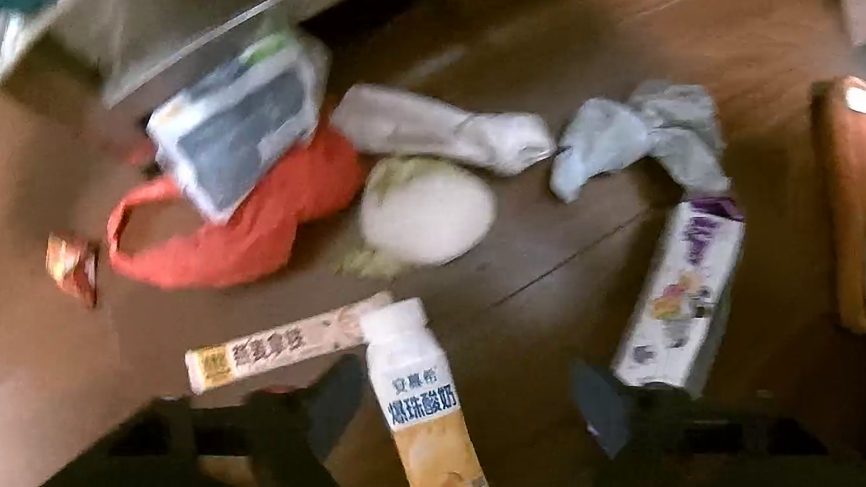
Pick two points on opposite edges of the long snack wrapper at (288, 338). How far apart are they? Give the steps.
Real span ≈ 2.6 cm
Endpoints: (284, 324), (296, 364)
Apparent span = √((296 - 284)² + (364 - 324)²) = 42 px
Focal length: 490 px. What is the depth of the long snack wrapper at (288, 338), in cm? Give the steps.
Depth = focal length · real span / apparent span = 490 · 2.6 / 42 = 30.3 cm
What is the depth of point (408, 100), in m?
0.304
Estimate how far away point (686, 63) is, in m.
0.358
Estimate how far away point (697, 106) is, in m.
0.295
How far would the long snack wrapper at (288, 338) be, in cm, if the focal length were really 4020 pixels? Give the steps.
Depth = focal length · real span / apparent span = 4020 · 2.6 / 42 = 248.9 cm
